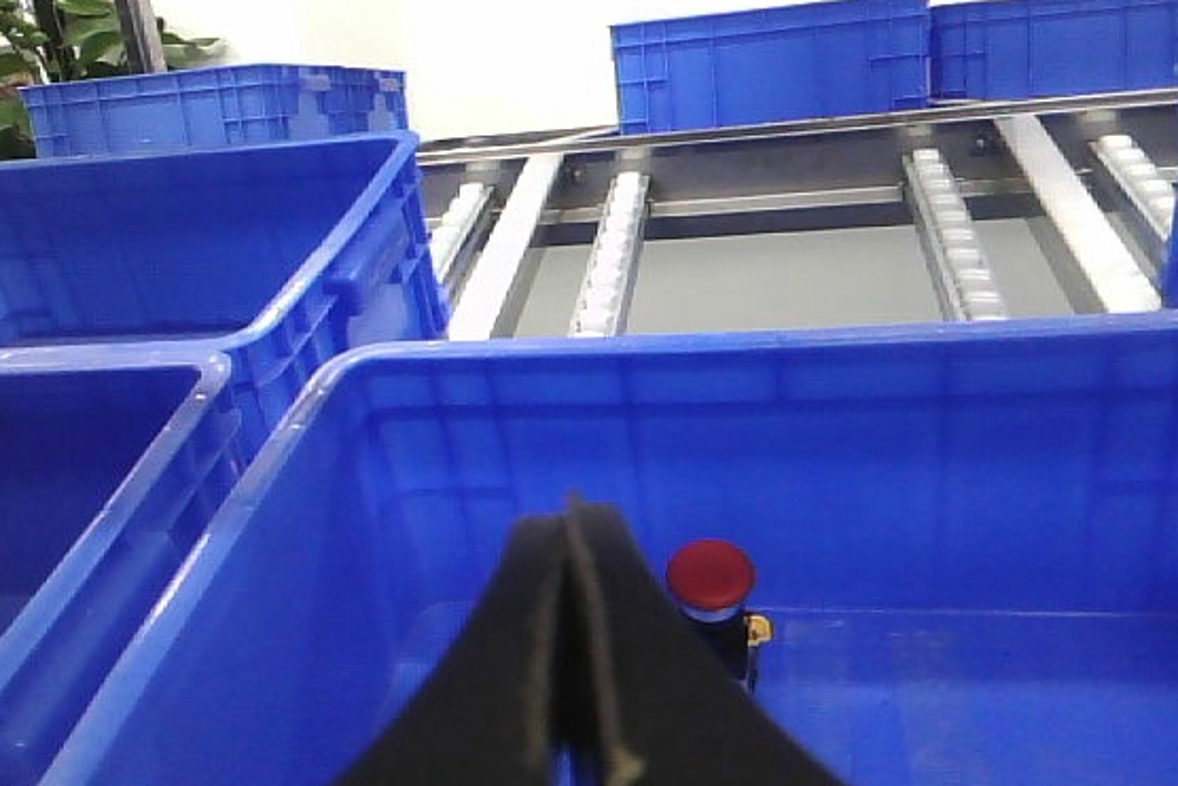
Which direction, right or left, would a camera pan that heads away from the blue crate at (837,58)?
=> left
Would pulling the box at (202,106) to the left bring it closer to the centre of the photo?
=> no
